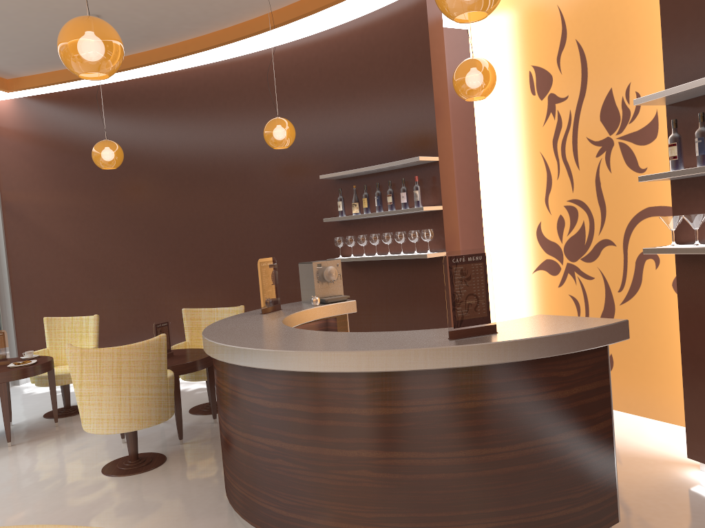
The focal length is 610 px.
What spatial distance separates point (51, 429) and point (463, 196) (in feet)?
15.9

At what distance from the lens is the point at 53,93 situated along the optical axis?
7.86 m

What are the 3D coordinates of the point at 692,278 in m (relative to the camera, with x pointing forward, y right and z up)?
(3.57, 1.99, -0.09)

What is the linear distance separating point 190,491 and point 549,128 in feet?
13.6

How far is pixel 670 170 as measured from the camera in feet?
11.3

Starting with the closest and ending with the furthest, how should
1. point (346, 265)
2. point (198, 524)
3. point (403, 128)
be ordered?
point (198, 524), point (403, 128), point (346, 265)

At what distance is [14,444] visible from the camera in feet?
18.2

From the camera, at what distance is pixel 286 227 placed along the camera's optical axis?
691 centimetres

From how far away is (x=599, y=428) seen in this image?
9.72 ft

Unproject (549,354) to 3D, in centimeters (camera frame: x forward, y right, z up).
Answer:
(277, 89, -41)

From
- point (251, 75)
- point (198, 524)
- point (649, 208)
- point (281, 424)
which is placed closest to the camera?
point (281, 424)

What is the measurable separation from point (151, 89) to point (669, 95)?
238 inches

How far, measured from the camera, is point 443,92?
5595 mm

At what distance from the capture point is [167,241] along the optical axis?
7581mm

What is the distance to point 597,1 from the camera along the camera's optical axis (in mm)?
4840

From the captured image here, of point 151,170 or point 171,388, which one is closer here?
point 171,388

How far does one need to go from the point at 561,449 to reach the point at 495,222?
352cm

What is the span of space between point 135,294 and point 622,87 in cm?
599

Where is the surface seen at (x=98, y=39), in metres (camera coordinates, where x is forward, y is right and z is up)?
(2.83, -1.18, 1.04)

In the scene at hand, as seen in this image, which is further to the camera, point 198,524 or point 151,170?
point 151,170

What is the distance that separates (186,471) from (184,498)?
0.50m

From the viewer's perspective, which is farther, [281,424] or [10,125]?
[10,125]

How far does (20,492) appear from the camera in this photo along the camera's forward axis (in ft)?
14.3
